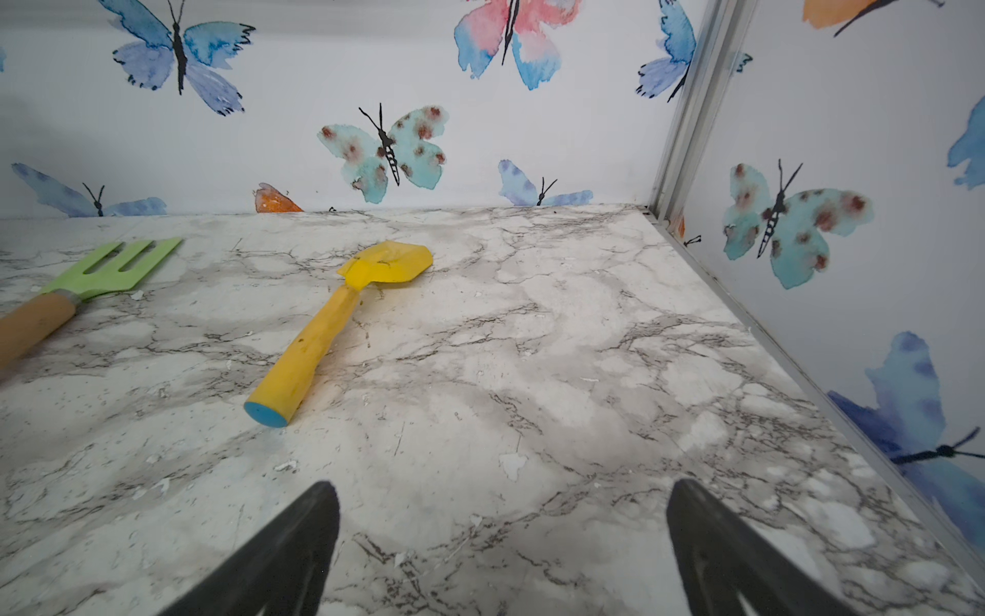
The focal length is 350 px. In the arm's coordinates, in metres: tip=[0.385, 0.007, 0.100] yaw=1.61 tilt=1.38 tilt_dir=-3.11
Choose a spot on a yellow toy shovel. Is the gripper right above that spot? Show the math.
Yellow toy shovel: pixel (391, 262)
Going straight down, the gripper lands at: (487, 607)
Offset right in the picture: about -0.087 m
Offset up in the picture: about 0.209 m
Picture right, in the arm's axes = (cos(yaw), sin(yaw)) = (cos(1.61), sin(1.61)) = (-0.039, 0.999)
Picture up, in the arm's axes = (-sin(yaw), cos(yaw)) = (-0.999, -0.039)
Move = offset right * picture right + offset up * picture up = -0.087 * (-0.039, 0.999) + 0.209 * (-0.999, -0.039) = (-0.205, -0.095) m
New position = tip + move = (0.385, 0.007) + (-0.205, -0.095) = (0.180, -0.088) m
Length of the move = sqrt((-0.205)^2 + (-0.095)^2) = 0.226 m
Lined up (within 0.02 m)? 0.226 >= 0.02, so no
